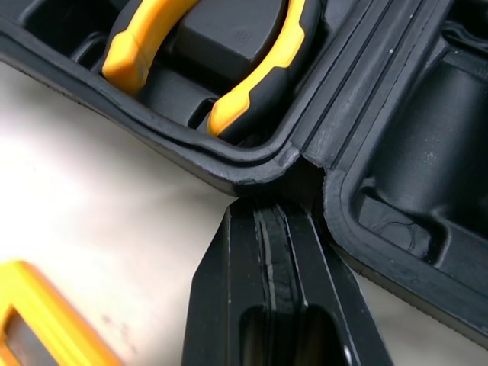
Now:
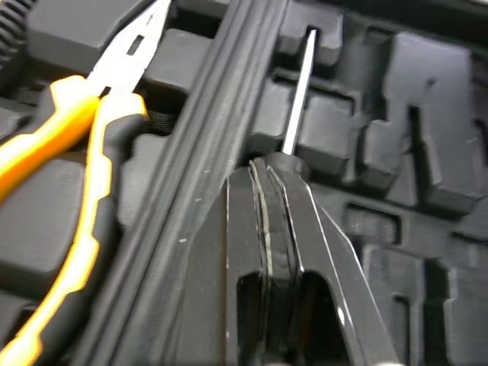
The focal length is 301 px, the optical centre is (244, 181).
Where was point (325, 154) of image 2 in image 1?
out of view
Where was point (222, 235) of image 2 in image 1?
on the gripper
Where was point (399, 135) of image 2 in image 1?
out of view
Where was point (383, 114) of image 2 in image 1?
out of view
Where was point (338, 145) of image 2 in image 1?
out of view
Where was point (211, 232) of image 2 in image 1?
on the gripper
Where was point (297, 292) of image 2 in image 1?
on the gripper
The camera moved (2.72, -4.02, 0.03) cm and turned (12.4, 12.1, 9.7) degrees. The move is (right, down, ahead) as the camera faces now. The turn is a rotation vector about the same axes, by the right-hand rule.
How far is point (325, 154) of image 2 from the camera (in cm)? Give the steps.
In image 1: out of view, so can't triangulate
Estimated depth ≈ 11.8 cm
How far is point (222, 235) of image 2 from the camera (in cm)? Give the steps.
In image 1: it moves with the camera, so can't triangulate
Estimated depth ≈ 6.4 cm
